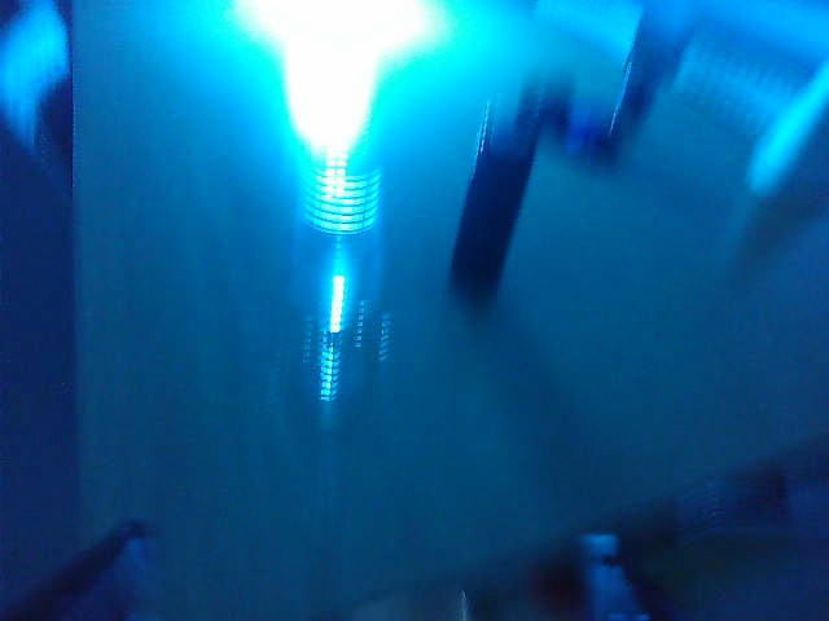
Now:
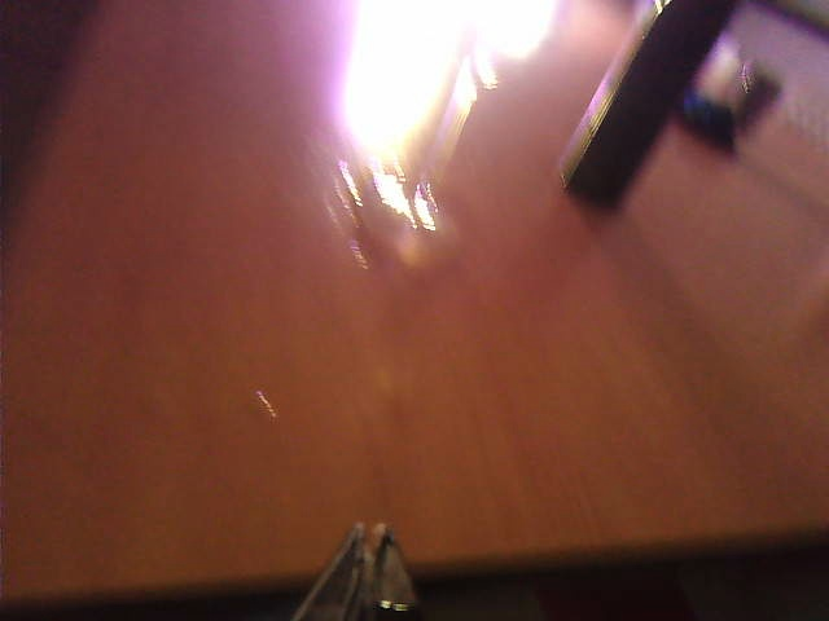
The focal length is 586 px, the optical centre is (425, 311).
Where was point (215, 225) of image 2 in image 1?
[211, 459]
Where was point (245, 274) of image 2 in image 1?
[236, 494]
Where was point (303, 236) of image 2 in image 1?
[268, 443]
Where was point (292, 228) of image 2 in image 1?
[260, 439]
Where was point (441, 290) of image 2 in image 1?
[366, 453]
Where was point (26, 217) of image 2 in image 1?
[100, 502]
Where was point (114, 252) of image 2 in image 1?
[156, 509]
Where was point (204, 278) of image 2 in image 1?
[212, 508]
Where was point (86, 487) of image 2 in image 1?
out of view
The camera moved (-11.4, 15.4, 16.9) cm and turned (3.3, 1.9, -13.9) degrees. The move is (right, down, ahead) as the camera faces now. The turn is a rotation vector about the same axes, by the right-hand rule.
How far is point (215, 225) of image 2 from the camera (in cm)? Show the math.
Same point in image 1: (211, 459)
Lens distortion: small
Without the rotation = (211, 459) rotated by (-3.3, -1.9, 13.9) degrees = (151, 437)
Disparity in y = 437 - 225 = 212 px
Pixels from centre = 437 - 311 = 126 px
Depth = (focal length * move down - pixels from centre * move ahead) / disparity = (586 * 15.4 - 126 * 16.9) / 212 = (9024.4 - 2129.4) / 212 = 6895 / 212 = 32.5 cm
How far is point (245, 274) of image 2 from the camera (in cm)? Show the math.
Same point in image 1: (236, 494)
Lens distortion: small
Without the rotation = (236, 494) rotated by (-3.3, -1.9, 13.9) degrees = (167, 479)
Disparity in y = 479 - 274 = 205 px
Pixels from centre = 479 - 311 = 168 px
Depth = (focal length * move down - pixels from centre * move ahead) / disparity = (586 * 15.4 - 168 * 16.9) / 205 = (9024.4 - 2839.2) / 205 = 6185.2 / 205 = 30.2 cm
